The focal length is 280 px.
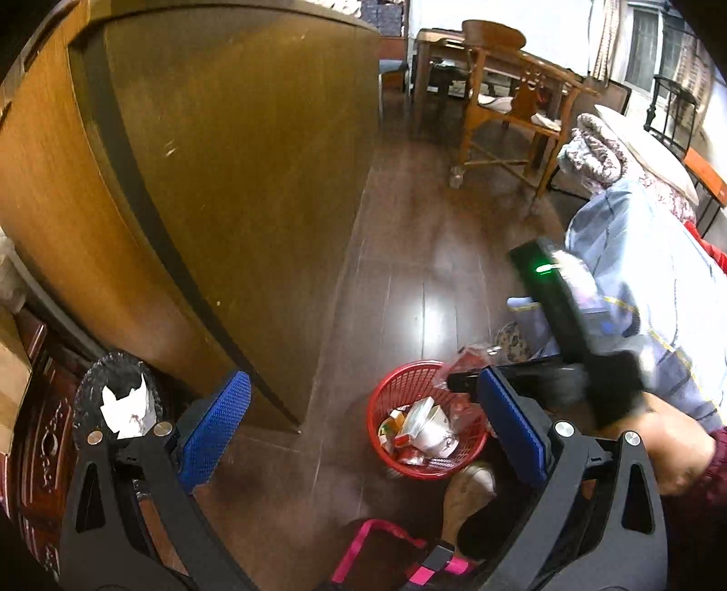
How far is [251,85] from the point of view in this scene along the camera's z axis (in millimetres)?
159

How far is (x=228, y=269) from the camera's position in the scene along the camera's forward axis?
0.194 m

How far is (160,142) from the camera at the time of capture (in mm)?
97

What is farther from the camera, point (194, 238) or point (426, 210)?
point (426, 210)

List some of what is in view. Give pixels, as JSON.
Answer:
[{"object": "basket", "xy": [386, 396]}]

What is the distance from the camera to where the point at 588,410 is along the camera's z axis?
103 mm

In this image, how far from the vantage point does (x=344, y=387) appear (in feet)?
2.065

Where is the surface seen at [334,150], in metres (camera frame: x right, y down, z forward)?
(-0.055, -0.256, 0.462)

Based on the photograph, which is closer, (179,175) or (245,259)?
(179,175)

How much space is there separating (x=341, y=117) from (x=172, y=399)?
23.67 inches

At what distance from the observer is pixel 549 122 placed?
2.794ft

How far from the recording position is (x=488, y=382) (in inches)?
3.84

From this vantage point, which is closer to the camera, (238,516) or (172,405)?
(172,405)

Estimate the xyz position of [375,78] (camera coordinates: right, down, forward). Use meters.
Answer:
(0.037, -0.794, 0.825)

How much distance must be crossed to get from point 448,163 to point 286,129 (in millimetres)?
1346

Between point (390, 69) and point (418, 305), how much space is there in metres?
1.920

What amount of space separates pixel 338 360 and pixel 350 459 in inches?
9.64

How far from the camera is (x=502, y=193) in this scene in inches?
47.37
